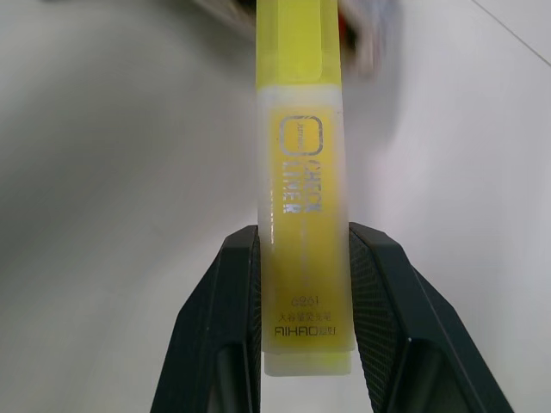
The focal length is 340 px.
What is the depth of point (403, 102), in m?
0.193
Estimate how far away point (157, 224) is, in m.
0.148
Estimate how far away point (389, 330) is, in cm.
6.2
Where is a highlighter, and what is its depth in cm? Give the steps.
Position in the image: (301, 197)
Edge pixels: (260, 188), (345, 186)
Size in the image = √((345 − 260)² + (188 − 186)²) = 85 px
True size ≈ 2.2 cm
Depth = focal length × true size ÷ size in the image = 340 × 2.2 ÷ 85 = 8.8 cm
